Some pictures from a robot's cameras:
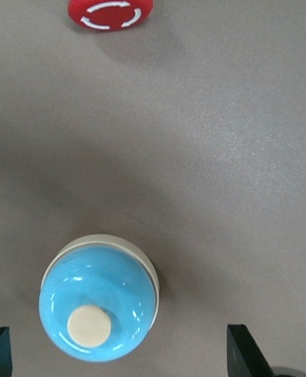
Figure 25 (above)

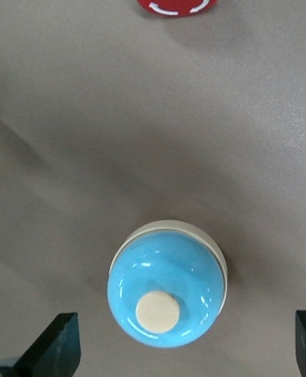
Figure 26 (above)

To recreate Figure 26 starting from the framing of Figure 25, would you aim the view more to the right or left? left
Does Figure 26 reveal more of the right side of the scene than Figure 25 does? no
